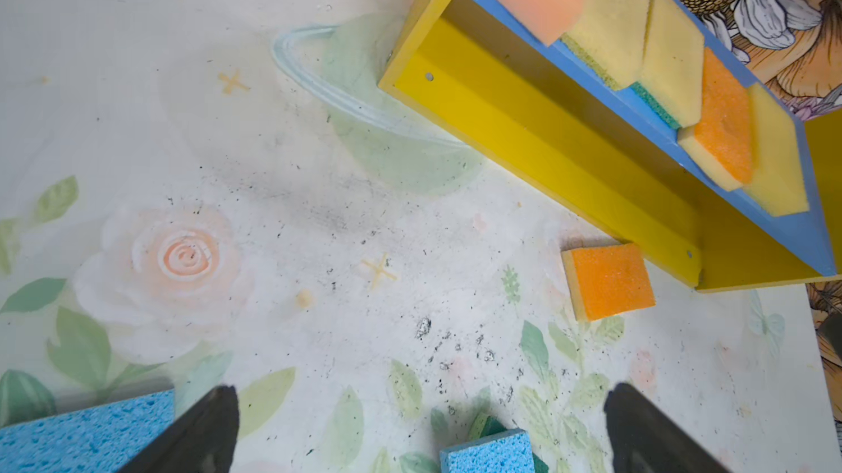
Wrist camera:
Prompt: If you push the yellow foam sponge seen at (776, 186) sideways from its left side, as seen from the camera, does it move away from the gripper or toward the gripper?
Response: away from the gripper

Prompt: To widen the gap between the yellow foam sponge seen at (776, 186) and the orange sponge seen at (604, 272) by nudging only the orange sponge seen at (604, 272), which side of the orange sponge seen at (604, 272) do you touch, right or left, in the camera's view?
Response: right

Prompt: Scanning the photo from top to bottom, which of the orange sponge seen at (604, 272) or the yellow foam sponge seen at (776, 186) would you reach last?
Response: the orange sponge

Prompt: If this image were projected onto a see-through screen, is the orange sponge seen at (604, 272) on the right or left for viewers on the projector's side?
Response: right

